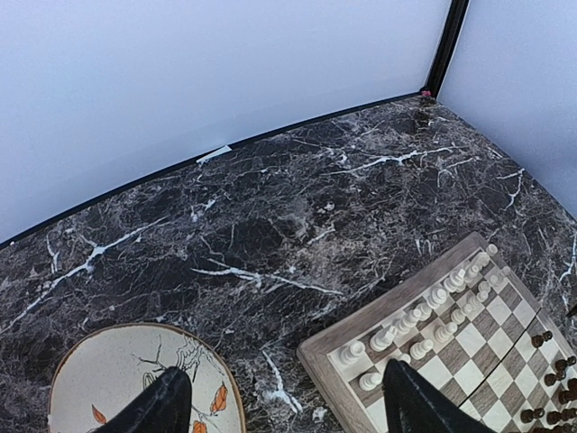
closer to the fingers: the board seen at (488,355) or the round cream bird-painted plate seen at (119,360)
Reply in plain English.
The nearer one: the round cream bird-painted plate.
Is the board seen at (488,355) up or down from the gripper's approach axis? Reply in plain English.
It's down in the gripper's frame.
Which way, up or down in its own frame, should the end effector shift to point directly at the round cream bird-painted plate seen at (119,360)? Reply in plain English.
You'd move down.
